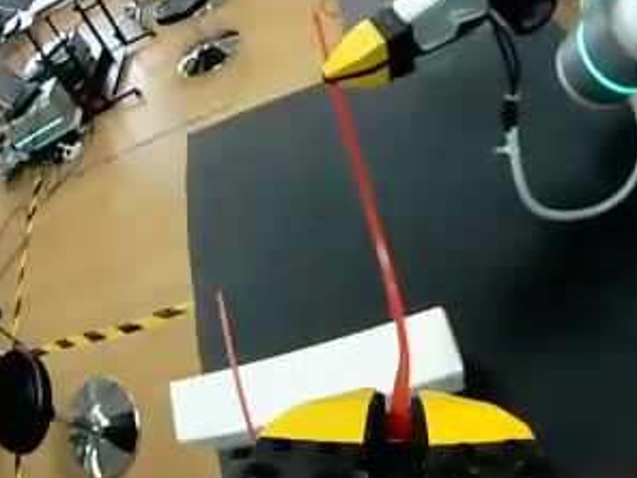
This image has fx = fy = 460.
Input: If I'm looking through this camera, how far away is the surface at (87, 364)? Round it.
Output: approx. 1.6 metres
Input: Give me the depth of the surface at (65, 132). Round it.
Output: approx. 2.2 metres
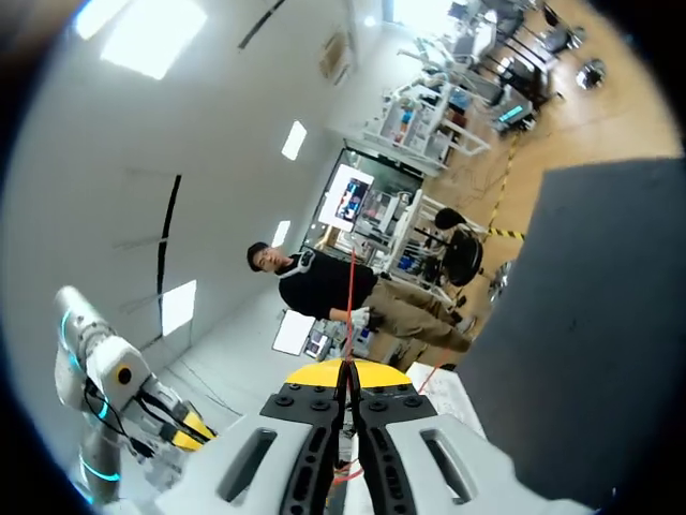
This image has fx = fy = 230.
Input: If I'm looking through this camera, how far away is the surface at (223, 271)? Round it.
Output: approx. 3.0 metres
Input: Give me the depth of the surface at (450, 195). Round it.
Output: approx. 3.1 metres
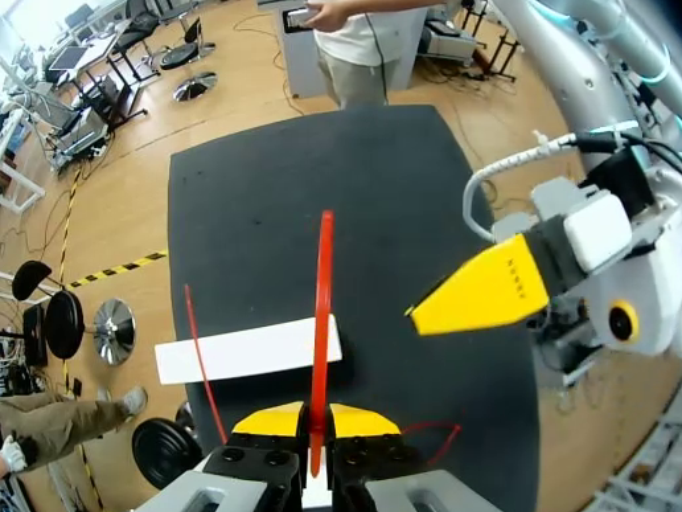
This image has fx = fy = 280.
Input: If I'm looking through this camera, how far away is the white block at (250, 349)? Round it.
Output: approx. 0.3 metres
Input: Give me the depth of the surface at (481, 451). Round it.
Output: approx. 0.4 metres
